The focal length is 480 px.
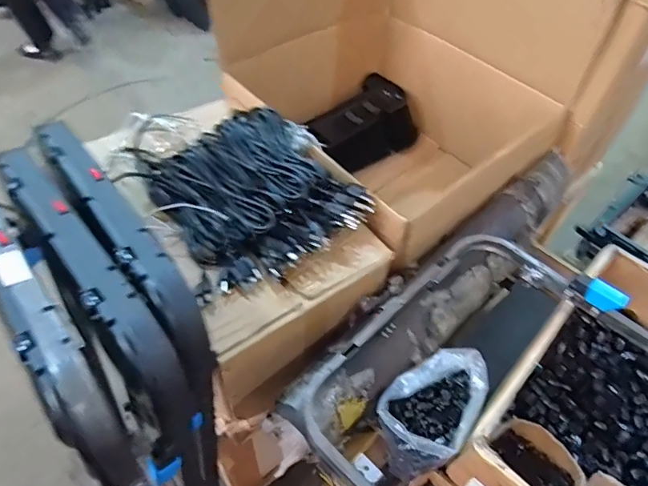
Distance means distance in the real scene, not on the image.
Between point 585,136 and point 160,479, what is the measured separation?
44.08 inches

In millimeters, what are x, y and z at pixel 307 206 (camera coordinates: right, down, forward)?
(-26, -60, 801)

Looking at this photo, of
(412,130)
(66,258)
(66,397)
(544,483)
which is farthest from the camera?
(412,130)

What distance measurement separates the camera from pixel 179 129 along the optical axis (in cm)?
96.8

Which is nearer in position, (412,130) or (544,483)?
(544,483)

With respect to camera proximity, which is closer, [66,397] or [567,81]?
[66,397]

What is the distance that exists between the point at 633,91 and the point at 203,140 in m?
1.003

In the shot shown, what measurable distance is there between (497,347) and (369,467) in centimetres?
62.2

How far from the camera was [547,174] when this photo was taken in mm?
1001

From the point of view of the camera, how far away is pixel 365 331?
2.352ft

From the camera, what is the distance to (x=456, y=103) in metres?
1.299

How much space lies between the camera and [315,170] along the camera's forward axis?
831 mm

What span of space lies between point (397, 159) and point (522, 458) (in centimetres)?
80.1

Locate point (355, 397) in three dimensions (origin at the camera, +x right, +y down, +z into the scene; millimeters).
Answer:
(47, 230, 700)

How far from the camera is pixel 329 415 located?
677mm

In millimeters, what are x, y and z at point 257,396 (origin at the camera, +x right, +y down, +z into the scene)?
(-119, 276, 852)

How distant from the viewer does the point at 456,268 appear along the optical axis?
2.668 feet

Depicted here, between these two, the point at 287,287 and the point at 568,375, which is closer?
the point at 287,287

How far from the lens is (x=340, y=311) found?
0.791m

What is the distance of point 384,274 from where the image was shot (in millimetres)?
799

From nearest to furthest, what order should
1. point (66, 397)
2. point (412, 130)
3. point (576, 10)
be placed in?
point (66, 397) → point (576, 10) → point (412, 130)

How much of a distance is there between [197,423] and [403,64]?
3.506ft

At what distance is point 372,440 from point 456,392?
0.214 metres
